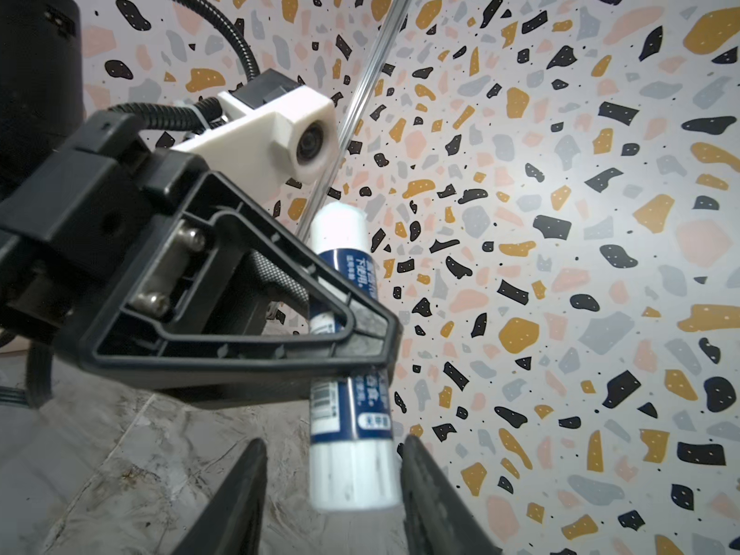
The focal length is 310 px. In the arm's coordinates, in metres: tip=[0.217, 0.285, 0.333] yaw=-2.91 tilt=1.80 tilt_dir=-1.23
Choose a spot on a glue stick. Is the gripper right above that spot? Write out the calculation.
Glue stick: pixel (349, 408)
Spot straight below the gripper: (331, 452)
Error right in the image ≈ -0.003 m
Error up in the image ≈ -0.005 m (measured in the arm's xy plane; from this camera angle, the point appears above the landing spot)
Image right, in the arm's axes = (cos(yaw), sin(yaw)) = (cos(-2.91), sin(-2.91)) = (-0.973, -0.230)
Image up, in the arm's axes = (-sin(yaw), cos(yaw)) = (0.230, -0.973)
Move = error right × image right + error up × image up = -0.003 × (-0.973, -0.230) + (-0.005) × (0.230, -0.973) = (0.002, 0.006) m
Goal = tip + move = (0.217, 0.285) + (0.002, 0.006) = (0.219, 0.291) m
Distance to move = √(0.002² + 0.006²) = 0.006 m
Lined up (within 0.02 m)? 0.006 < 0.02, so yes
